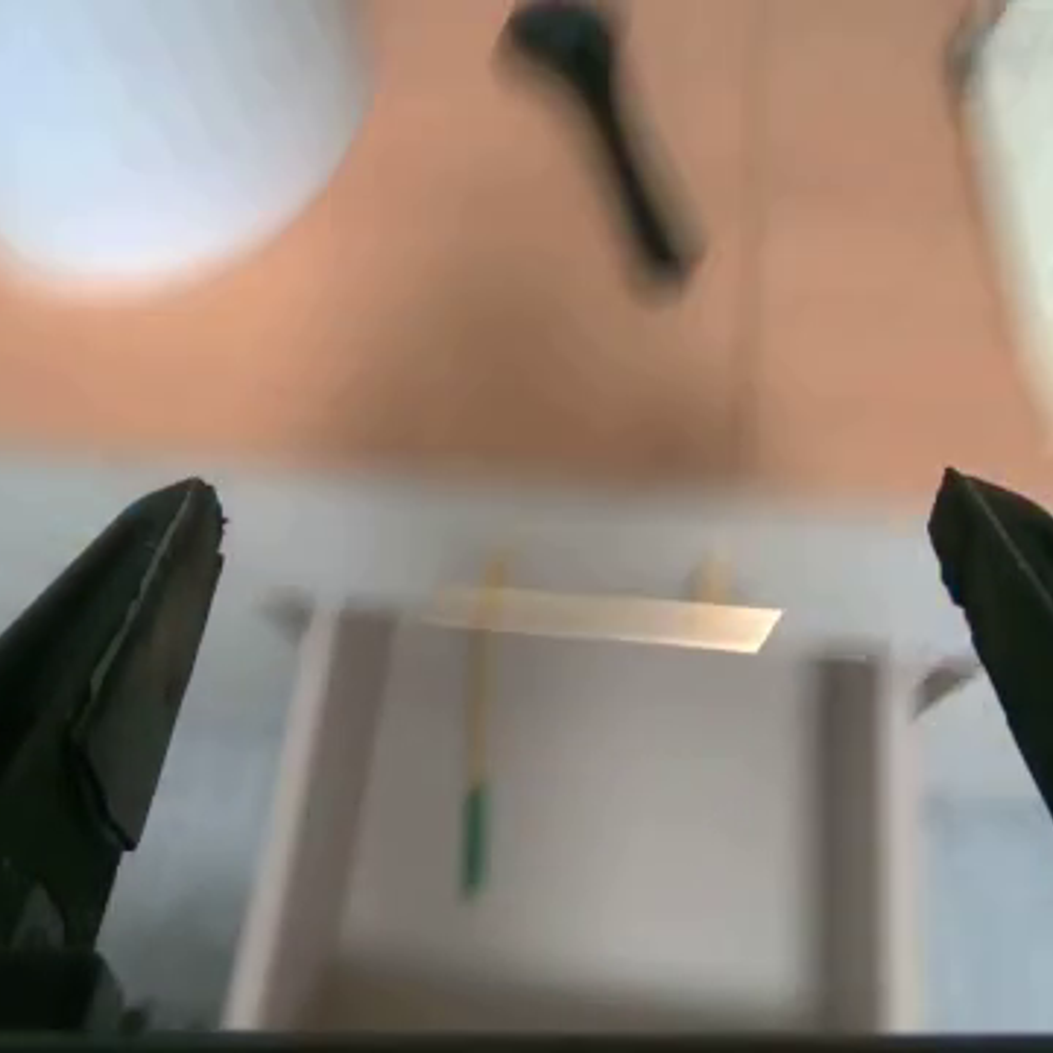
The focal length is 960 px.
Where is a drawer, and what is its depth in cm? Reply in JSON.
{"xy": [694, 905], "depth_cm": 61.2}
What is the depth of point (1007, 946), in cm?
87.7
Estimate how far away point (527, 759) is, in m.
0.655
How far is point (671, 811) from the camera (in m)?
0.633
